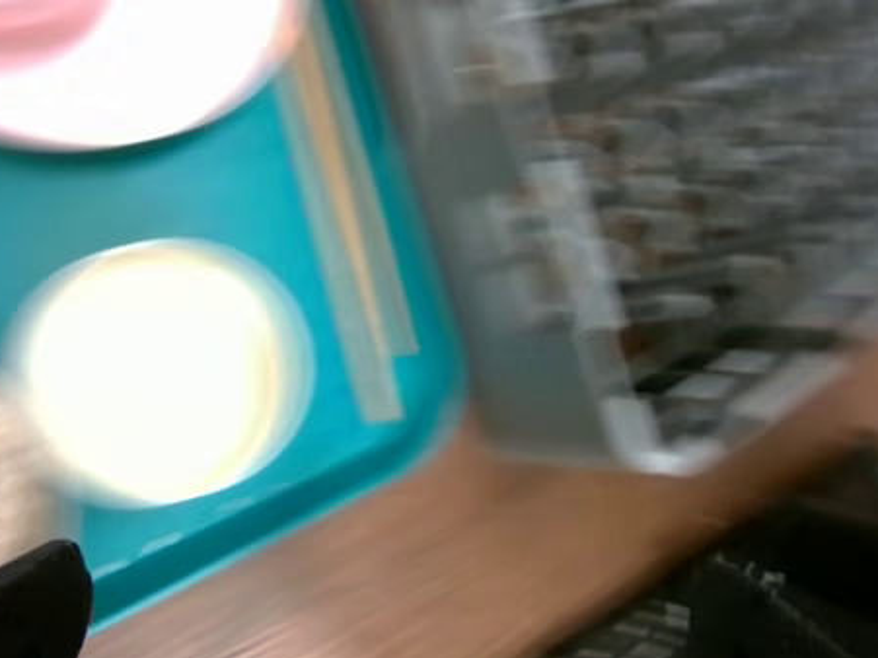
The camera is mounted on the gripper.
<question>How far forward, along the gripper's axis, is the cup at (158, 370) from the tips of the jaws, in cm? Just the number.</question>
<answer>16.1</answer>
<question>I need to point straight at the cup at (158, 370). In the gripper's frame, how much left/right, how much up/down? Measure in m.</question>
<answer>left: 0.097; down: 0.050</answer>
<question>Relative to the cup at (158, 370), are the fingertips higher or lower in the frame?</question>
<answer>lower</answer>
